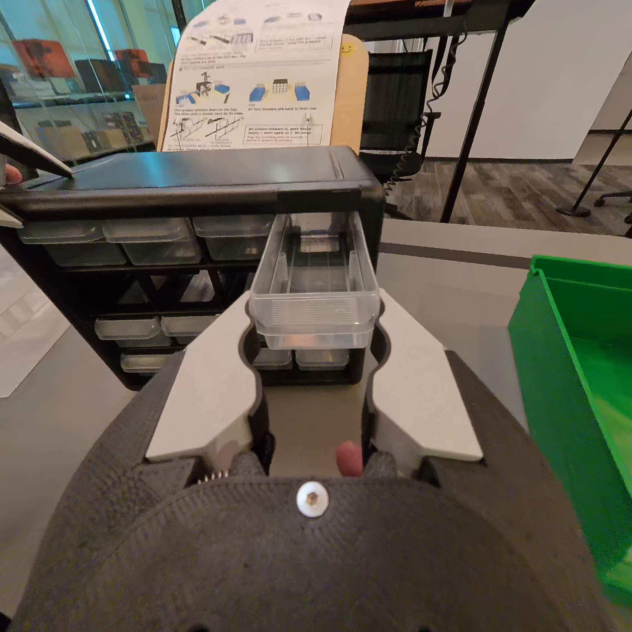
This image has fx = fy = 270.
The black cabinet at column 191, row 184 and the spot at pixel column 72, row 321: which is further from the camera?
spot at pixel column 72, row 321
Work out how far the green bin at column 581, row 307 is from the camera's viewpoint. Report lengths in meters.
0.327
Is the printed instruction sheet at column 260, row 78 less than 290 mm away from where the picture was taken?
no
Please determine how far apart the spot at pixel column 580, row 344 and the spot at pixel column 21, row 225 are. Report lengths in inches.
22.1
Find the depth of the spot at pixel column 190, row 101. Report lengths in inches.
17.7
